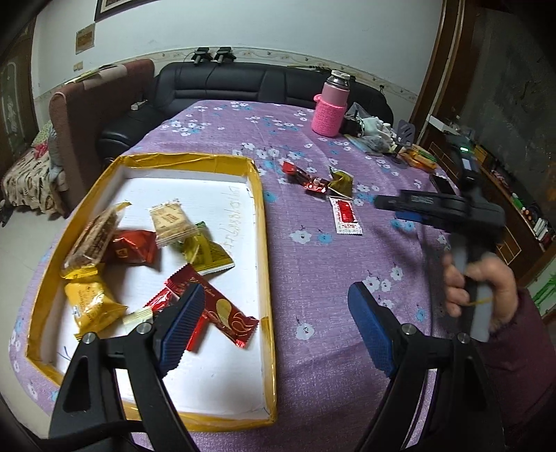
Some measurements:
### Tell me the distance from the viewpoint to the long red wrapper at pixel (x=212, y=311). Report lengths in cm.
Estimated at 16.3 cm.

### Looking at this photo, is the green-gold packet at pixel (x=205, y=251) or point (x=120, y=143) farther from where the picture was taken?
My answer is point (x=120, y=143).

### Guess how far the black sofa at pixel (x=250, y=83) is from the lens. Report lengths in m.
Around 1.195 m.

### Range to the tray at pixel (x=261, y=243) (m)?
Maybe 0.206 m.

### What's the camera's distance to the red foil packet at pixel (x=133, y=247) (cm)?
About 18.0 cm from the camera.

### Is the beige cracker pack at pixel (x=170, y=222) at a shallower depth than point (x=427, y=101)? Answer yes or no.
yes

